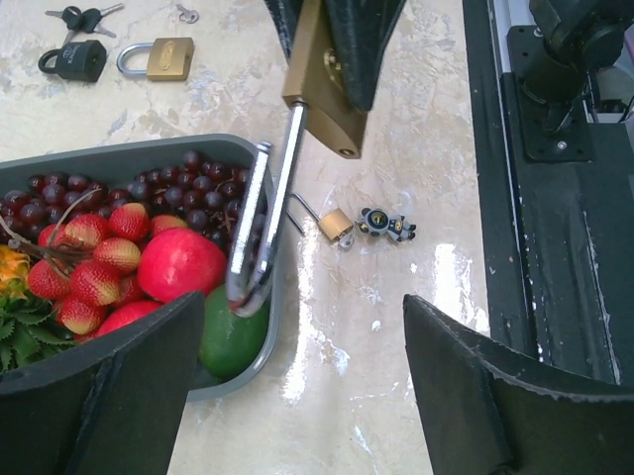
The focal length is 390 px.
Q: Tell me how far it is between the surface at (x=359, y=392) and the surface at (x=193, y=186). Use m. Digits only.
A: 0.256
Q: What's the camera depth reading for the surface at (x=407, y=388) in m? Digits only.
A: 0.351
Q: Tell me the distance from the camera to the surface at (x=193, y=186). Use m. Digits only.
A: 0.389
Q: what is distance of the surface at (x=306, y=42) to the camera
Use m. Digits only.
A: 0.143
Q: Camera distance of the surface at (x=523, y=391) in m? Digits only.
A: 0.065
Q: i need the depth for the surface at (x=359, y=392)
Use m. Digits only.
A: 0.353
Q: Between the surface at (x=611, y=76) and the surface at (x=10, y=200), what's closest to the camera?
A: surface at (x=10, y=200)
